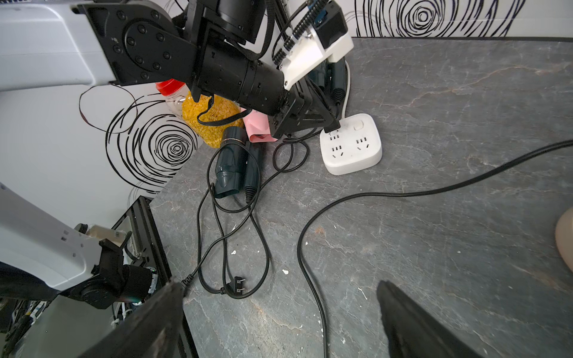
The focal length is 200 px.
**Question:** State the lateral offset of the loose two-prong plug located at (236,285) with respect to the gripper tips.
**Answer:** Left: 3.0in

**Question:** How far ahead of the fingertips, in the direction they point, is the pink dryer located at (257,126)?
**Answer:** 15.5in

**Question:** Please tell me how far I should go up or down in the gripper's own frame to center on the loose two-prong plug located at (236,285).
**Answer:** Down: 8.4in

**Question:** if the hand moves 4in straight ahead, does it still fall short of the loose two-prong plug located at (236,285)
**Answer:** Yes

